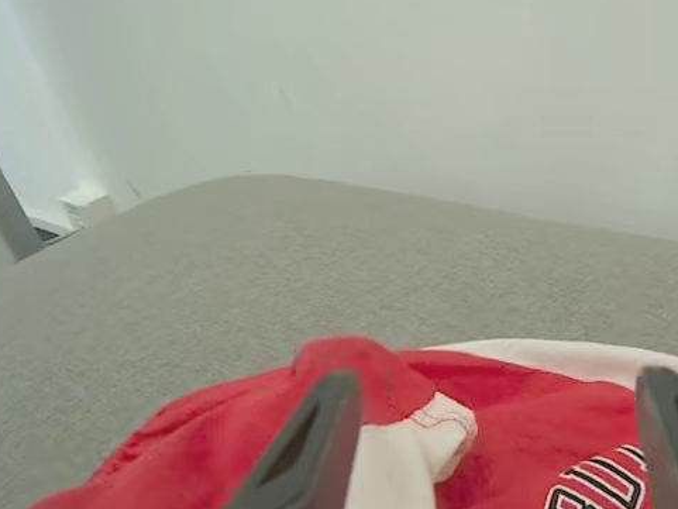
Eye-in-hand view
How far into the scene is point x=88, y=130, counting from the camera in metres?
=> 1.137
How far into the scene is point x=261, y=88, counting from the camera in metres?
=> 0.832
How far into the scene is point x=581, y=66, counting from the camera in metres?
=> 0.549
